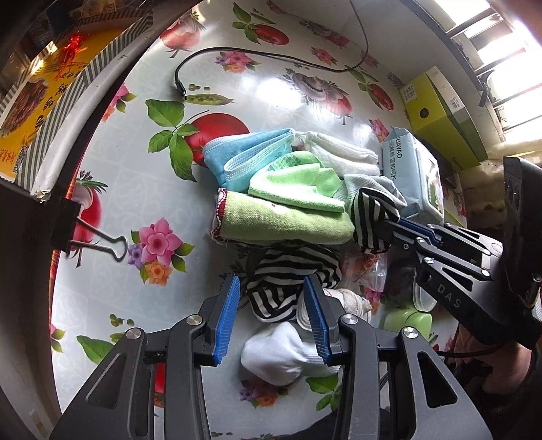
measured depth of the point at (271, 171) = 6.6 in.
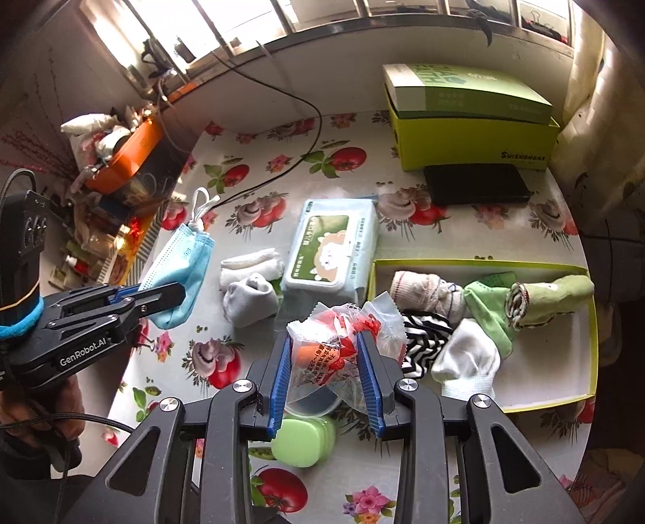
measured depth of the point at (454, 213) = 11.6 in.
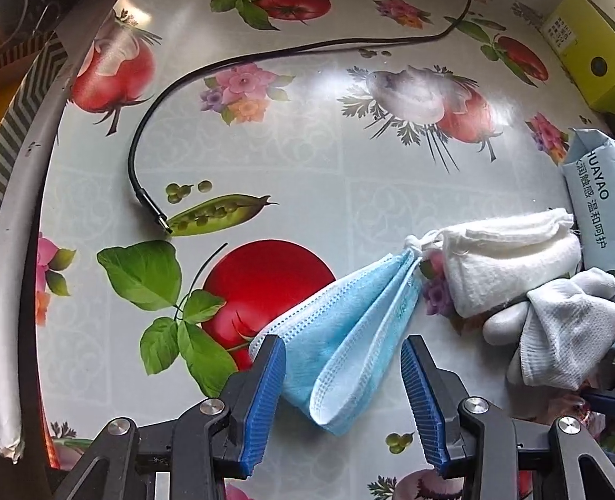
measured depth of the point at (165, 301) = 5.8 in.
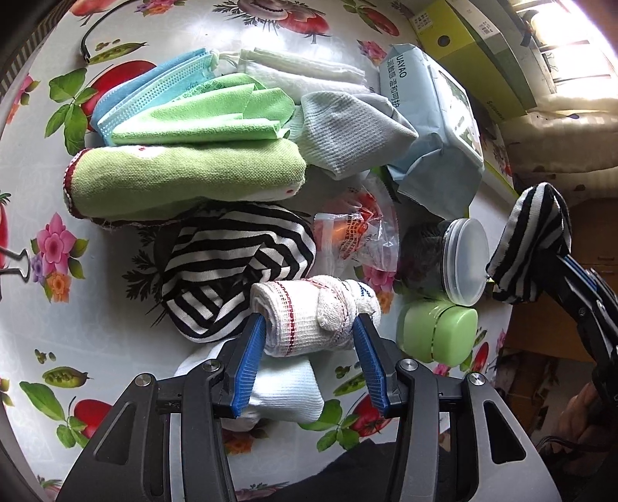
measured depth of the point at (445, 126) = 5.3 in.
